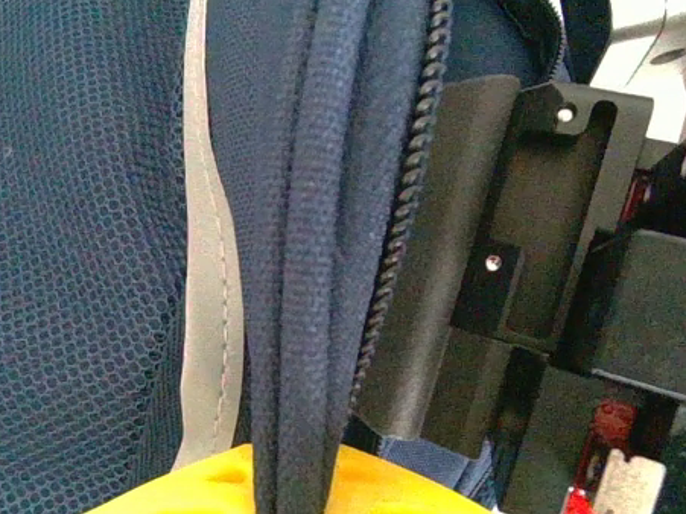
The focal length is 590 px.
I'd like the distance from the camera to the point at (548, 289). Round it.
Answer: roughly 10 cm
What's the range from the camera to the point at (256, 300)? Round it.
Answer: roughly 7 cm
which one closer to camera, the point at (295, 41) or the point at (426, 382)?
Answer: the point at (295, 41)
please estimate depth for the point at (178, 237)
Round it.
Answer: roughly 15 cm
